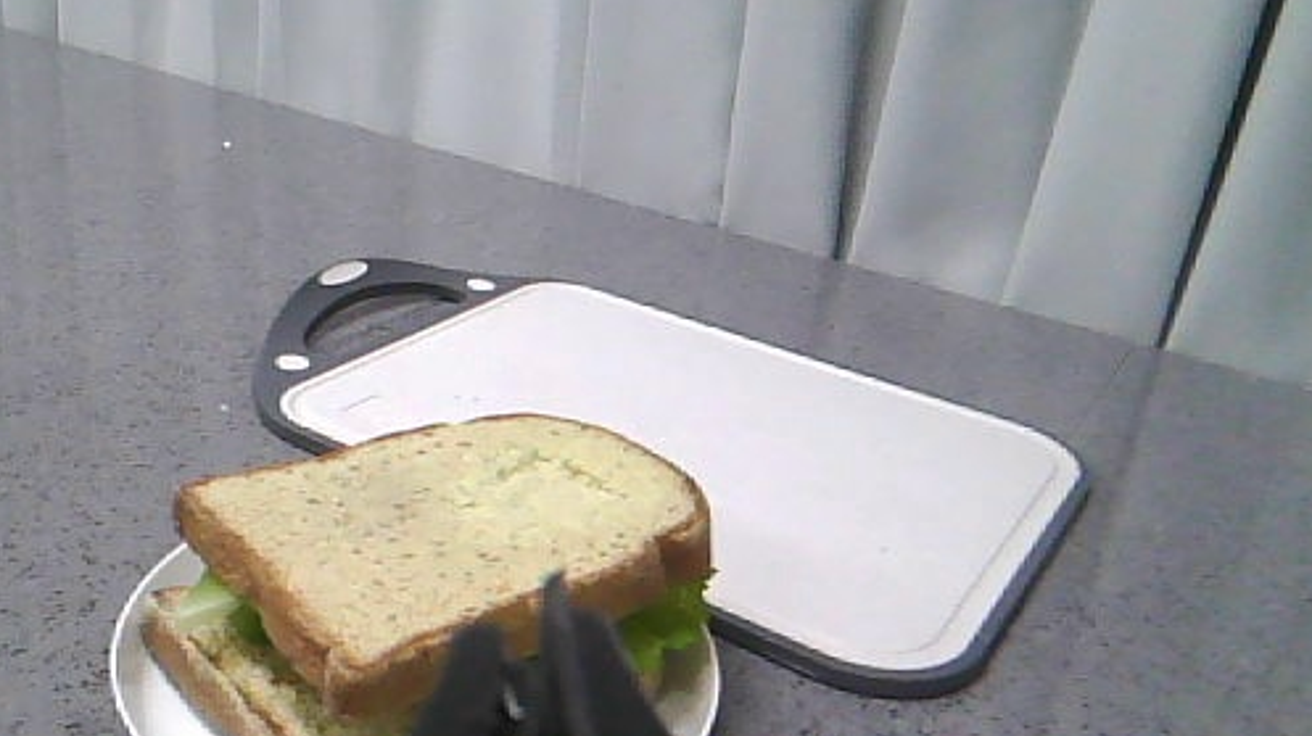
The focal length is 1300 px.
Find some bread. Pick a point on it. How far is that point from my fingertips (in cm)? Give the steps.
Where the fingertips would meet: at (542, 721), depth ≈ 11.7 cm
Bread: at (386, 542), depth ≈ 36.8 cm
Ahead = object depth − fingertip depth = 36.8 − 11.7 = 25.1 cm
Right of the fingertips ≈ -3.8 cm
Down from the fingertips ≈ 1.8 cm
Distance = √(ahead² + right² + down²) = √(25.1² + (-3.8)² + 1.8²) = 25.4 cm
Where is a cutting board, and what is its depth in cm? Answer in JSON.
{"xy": [890, 515], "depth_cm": 52.8}
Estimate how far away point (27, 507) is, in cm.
48.6
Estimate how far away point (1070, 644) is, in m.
0.467
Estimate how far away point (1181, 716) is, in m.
0.435
